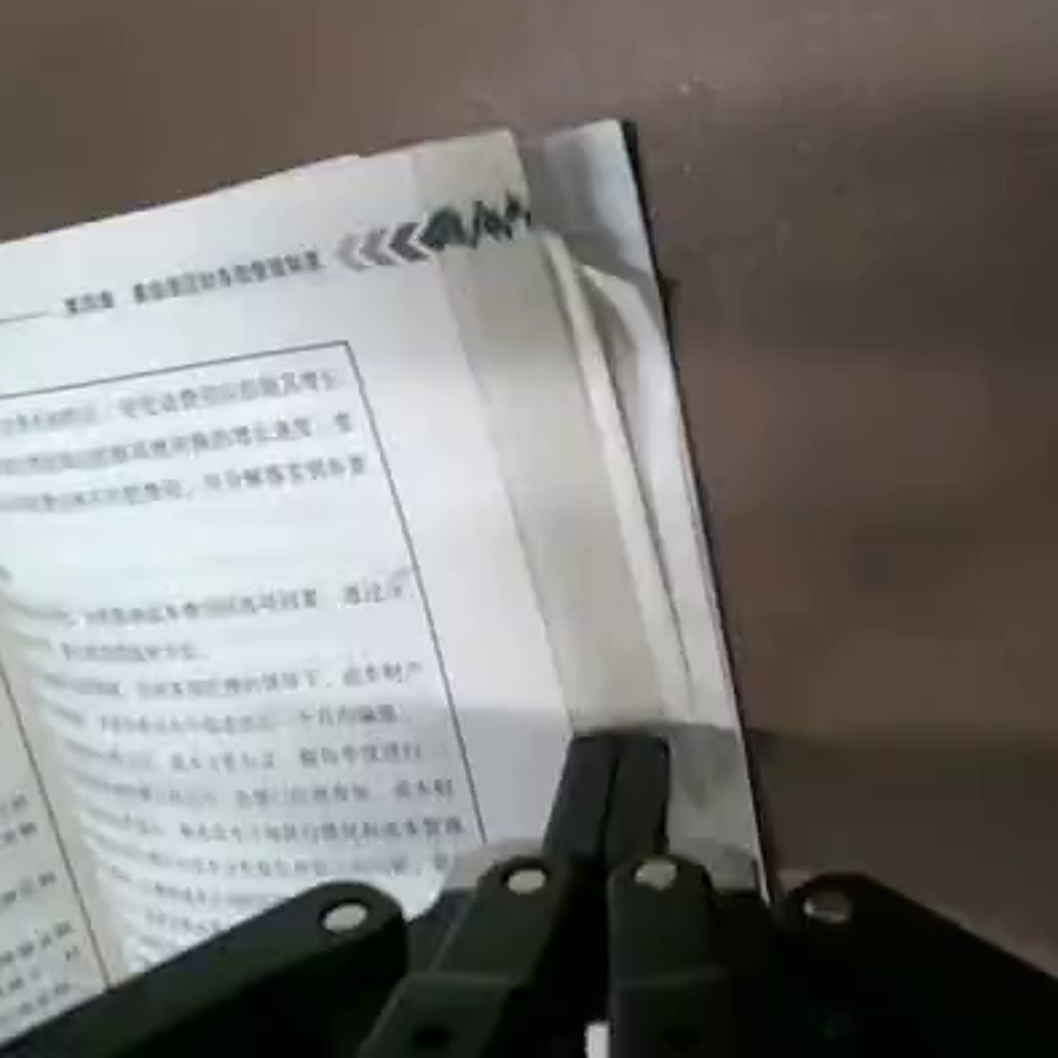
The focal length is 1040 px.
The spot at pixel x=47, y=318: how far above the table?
approx. 0.9 inches
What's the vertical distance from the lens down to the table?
approx. 4.6 inches
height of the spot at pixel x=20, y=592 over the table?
approx. 1.2 inches
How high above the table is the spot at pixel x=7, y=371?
approx. 1.0 inches
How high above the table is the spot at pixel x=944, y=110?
approx. 0.0 inches
